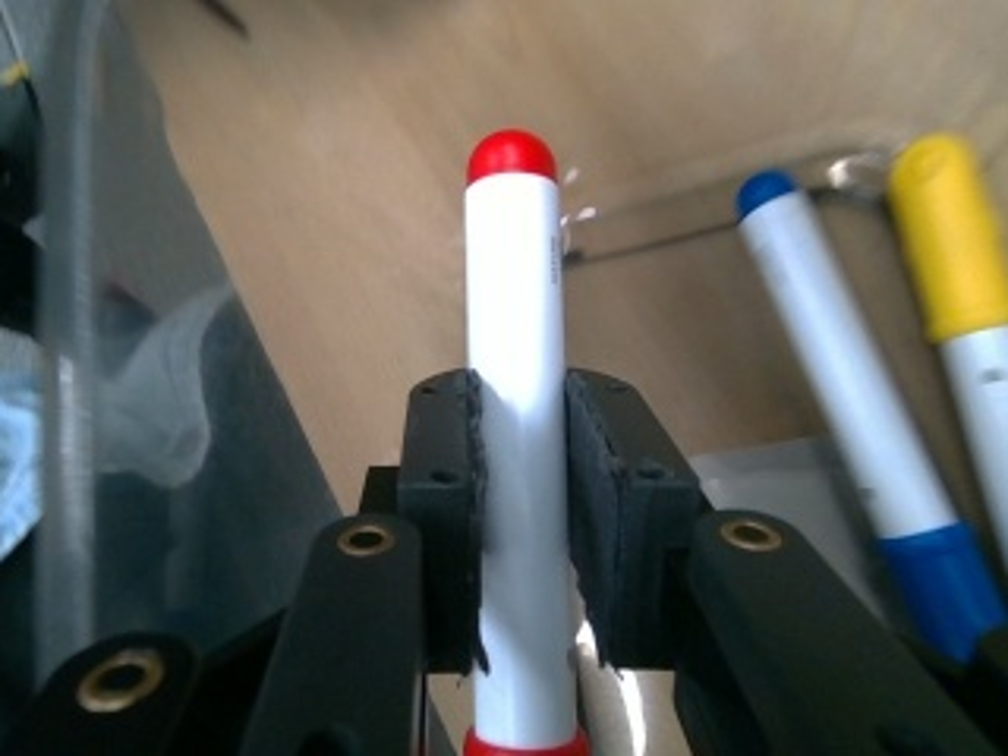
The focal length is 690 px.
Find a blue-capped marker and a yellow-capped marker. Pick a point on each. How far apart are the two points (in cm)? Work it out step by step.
Blue-capped marker: at (927, 543), depth ≈ 14.2 cm
Yellow-capped marker: at (946, 222), depth ≈ 15.0 cm
Difference in the image plane ≈ 7.0 cm
Depth difference = 15.0 - 14.2 = 0.8 cm
Total distance = √(difference in the image plane² + depth difference²) = √(7.0² + 0.8²) = 7.0 cm
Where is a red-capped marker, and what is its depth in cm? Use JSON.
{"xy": [511, 196], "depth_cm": 11.5}
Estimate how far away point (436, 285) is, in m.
0.219
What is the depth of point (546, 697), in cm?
9.5
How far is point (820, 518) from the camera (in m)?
0.169
